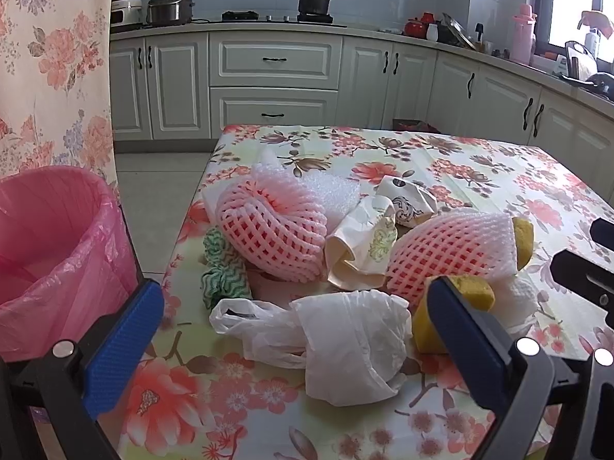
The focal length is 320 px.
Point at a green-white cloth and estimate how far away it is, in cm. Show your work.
Location: (223, 281)
Edges: (205, 270), (244, 262)
Apparent span = sqrt((244 - 205)**2 + (270 - 262)**2) = 40 px
True span ~ 3.2 cm
Depth = focal length * true span / apparent span = 320 * 3.2 / 40 = 25.6 cm
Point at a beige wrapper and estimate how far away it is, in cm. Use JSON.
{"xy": [365, 245], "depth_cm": 27.6}
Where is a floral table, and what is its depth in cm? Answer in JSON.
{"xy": [478, 172], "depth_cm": 50.3}
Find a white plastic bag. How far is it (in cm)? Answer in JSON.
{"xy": [339, 343], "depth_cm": 17.2}
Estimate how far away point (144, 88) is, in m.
1.661
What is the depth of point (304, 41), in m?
1.607
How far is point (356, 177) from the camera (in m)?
0.461
